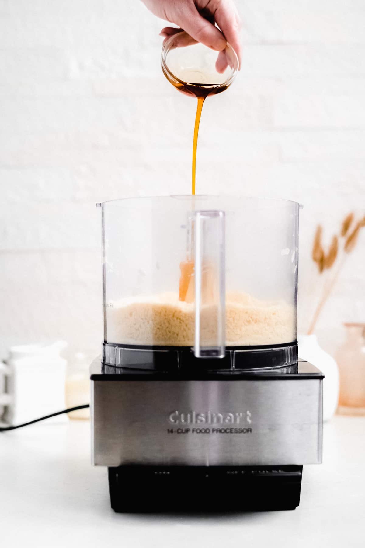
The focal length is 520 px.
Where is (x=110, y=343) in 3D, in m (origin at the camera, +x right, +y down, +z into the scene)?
(-0.08, 0.08, 0.56)

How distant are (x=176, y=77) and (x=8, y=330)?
603 millimetres

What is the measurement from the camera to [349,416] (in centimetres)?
95

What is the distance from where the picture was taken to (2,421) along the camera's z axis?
88 cm

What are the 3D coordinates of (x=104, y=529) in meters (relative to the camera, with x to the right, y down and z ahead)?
(-0.07, 0.24, 0.48)

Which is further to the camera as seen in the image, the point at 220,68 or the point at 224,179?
the point at 224,179

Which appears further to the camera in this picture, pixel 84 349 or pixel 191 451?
pixel 84 349

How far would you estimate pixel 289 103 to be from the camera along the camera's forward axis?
3.28 ft

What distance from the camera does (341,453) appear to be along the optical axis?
73 centimetres

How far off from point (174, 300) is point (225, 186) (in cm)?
52

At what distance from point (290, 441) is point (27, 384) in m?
0.53

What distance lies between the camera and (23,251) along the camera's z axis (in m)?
1.00

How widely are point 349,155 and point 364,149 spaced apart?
0.03m

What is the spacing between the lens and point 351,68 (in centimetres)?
100

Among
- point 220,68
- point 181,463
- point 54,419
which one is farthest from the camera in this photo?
point 54,419

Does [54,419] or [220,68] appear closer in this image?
[220,68]

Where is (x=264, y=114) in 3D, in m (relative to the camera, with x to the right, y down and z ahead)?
(0.16, -0.31, 1.00)

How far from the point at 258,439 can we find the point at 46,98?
0.79 m

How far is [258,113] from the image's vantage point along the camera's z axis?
3.28ft

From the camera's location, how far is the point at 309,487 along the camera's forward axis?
59 cm

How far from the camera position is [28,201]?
1002 mm

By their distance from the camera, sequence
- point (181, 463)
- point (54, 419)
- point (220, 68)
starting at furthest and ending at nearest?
point (54, 419) → point (220, 68) → point (181, 463)

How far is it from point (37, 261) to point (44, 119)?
0.90 feet
